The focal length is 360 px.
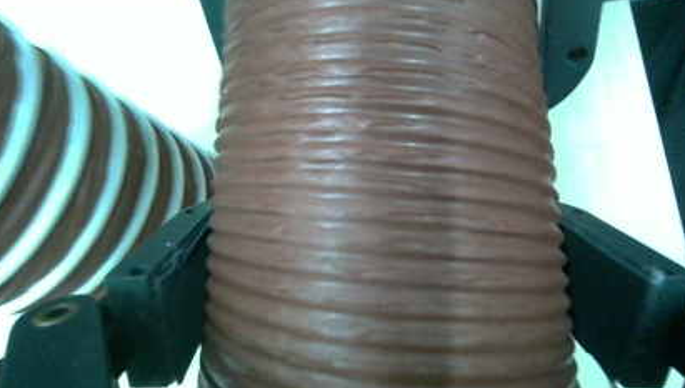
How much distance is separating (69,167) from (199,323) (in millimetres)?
59

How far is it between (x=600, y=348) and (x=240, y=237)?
7.1 cm

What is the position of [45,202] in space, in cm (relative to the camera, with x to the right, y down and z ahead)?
(-7.7, 0.2, 9.3)

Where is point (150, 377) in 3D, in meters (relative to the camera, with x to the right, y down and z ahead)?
(-0.037, 0.036, 0.070)

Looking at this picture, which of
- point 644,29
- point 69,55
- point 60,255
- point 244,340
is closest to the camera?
point 244,340

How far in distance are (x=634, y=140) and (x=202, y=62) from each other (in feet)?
0.72

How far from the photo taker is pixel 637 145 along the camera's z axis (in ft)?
0.47

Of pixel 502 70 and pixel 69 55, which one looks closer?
pixel 502 70

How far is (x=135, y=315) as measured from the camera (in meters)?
0.06

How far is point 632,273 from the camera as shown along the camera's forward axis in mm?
61

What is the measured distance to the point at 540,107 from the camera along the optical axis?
6.9cm

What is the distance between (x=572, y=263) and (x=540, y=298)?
1.9cm

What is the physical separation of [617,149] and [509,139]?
0.384ft

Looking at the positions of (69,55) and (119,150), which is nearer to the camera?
(119,150)

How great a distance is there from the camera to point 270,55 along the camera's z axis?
6.1cm

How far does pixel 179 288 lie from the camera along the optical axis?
68 millimetres

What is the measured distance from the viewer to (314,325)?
0.05 meters

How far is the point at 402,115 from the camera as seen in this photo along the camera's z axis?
0.181ft

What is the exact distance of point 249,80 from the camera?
0.06 metres

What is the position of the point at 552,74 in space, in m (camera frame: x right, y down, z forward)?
(0.045, -0.026, 0.077)

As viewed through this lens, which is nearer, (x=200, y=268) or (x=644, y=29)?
(x=200, y=268)

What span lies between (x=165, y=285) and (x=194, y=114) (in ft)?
0.53

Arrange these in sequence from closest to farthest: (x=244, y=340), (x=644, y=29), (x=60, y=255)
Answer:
(x=244, y=340)
(x=60, y=255)
(x=644, y=29)
